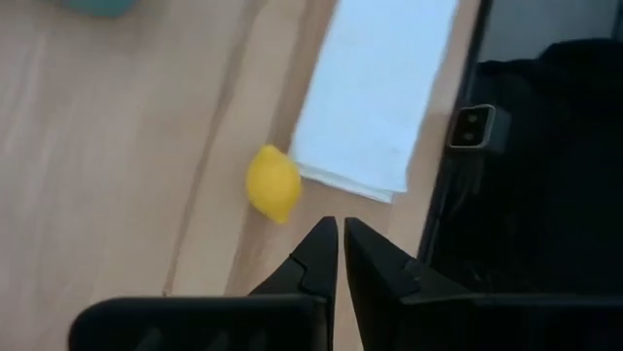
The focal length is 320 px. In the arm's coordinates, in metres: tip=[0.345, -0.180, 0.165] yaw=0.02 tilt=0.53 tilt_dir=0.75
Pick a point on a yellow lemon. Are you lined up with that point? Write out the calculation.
Yellow lemon: at (274, 178)
Where the gripper would land: (254, 203)
Offset right in the image ~ 0.012 m
Offset up in the image ~ 0.018 m
Image right, in the arm's axes = (cos(yaw), sin(yaw)) = (cos(0.02), sin(0.02)) = (1.000, 0.020)
Image up, in the arm's axes = (-sin(yaw), cos(yaw)) = (-0.020, 1.000)
Move = offset right * image right + offset up * image up = 0.012 * (1.000, 0.020) + 0.018 * (-0.020, 1.000) = (0.012, 0.018) m
Target = tip + move = (0.345, -0.180) + (0.012, 0.018) = (0.357, -0.162) m
Distance to move = sqrt(0.012**2 + 0.018**2) = 0.022 m
Lined up (within 0.02 m)? 0.022 >= 0.02, so no
